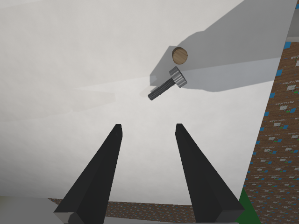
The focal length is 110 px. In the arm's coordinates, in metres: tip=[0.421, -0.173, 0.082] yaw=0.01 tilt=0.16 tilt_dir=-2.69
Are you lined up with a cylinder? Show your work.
Cylinder: at (179, 55)
Going straight down, the gripper lands at: (155, 93)
Gap right in the picture: about 0.036 m
Gap up in the picture: about 0.074 m
Picture right, in the arm's axes = (cos(yaw), sin(yaw)) = (cos(0.01), sin(0.01)) = (1.000, 0.010)
Picture up, in the arm's axes = (-sin(yaw), cos(yaw)) = (-0.010, 1.000)
Move = gap right * picture right + gap up * picture up = 0.036 * (1.000, 0.010) + 0.074 * (-0.010, 1.000) = (0.035, 0.074) m
Goal = tip + move = (0.421, -0.173) + (0.035, 0.074) = (0.456, -0.099) m
Length of the move = sqrt(0.035^2 + 0.074^2) = 0.082 m
Lined up (within 0.02 m)? 0.082 >= 0.02, so no
